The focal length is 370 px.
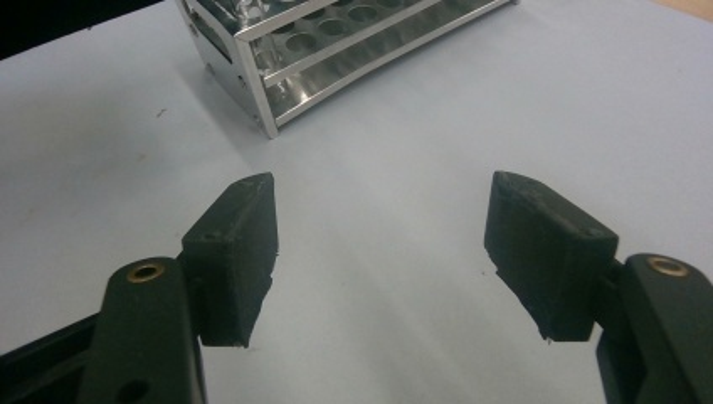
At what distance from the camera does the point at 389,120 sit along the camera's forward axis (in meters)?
0.24

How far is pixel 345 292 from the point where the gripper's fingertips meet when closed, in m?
0.07

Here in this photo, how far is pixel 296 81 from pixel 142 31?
7.51 inches

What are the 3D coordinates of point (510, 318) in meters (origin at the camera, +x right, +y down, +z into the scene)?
(0.070, 0.053, 0.164)

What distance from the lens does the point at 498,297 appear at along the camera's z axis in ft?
0.56

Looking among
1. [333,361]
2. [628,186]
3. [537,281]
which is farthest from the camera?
[628,186]

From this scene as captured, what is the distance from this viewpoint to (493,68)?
0.26 metres

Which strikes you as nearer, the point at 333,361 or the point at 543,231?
the point at 543,231

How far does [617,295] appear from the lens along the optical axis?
0.223 ft

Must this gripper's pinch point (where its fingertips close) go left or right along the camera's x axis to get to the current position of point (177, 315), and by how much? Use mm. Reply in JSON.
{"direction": "left", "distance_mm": 38}

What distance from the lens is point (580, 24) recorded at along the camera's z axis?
0.28 metres

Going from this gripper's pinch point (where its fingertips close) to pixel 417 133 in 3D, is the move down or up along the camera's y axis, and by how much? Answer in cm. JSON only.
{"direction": "up", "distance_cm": 4.9}

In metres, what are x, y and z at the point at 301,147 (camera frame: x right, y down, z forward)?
(-0.034, -0.034, 0.230)

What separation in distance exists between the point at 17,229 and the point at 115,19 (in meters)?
0.22

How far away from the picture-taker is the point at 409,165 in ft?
0.71

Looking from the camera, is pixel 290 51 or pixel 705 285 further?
pixel 290 51

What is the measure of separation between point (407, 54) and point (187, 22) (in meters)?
0.16

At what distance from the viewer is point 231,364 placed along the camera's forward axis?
0.527 feet

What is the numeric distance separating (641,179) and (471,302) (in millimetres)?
124

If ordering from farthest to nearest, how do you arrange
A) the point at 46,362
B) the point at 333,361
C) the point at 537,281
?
the point at 333,361, the point at 537,281, the point at 46,362

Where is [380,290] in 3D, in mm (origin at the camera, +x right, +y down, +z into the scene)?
(12, 42, 175)

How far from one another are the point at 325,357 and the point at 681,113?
10.15 inches

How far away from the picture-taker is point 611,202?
0.19 m

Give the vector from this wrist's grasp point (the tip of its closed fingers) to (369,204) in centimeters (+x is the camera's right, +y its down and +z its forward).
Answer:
(-0.2, -0.5, 9.1)

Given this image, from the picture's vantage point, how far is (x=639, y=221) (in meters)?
0.19
